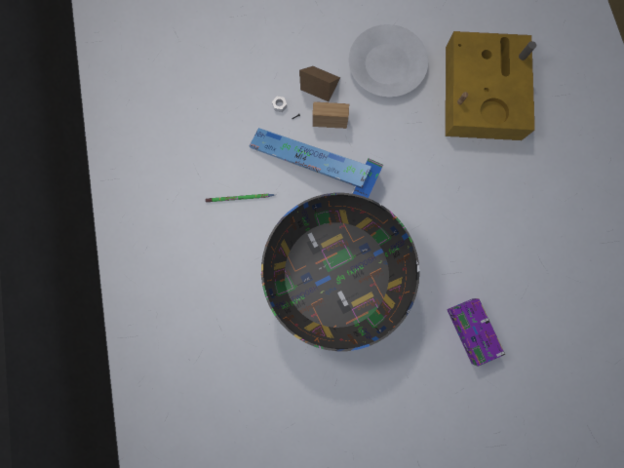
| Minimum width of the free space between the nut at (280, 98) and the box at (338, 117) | 2.2 inches |
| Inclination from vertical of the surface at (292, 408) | 90° |
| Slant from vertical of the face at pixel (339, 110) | 90° |
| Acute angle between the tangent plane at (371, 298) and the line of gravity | 90° |
